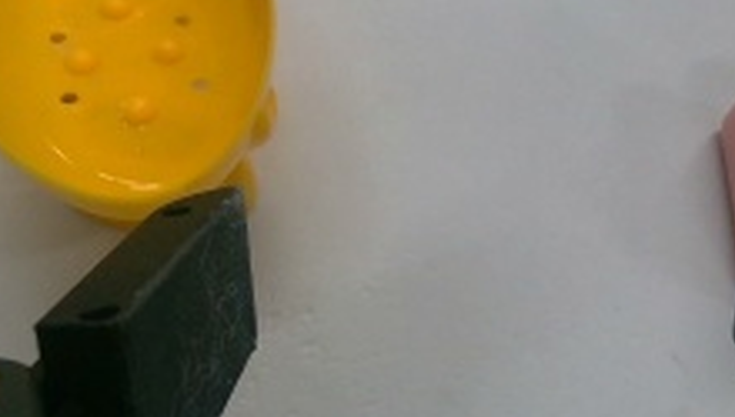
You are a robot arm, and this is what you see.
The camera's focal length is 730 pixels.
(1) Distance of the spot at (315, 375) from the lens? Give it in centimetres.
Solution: 18.4 cm
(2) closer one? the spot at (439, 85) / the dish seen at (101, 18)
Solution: the dish seen at (101, 18)
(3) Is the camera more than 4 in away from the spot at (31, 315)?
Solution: yes
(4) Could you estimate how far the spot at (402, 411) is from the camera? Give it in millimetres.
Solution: 181 mm
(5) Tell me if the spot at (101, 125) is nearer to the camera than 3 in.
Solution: no
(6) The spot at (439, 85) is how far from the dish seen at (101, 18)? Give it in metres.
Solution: 0.101 m
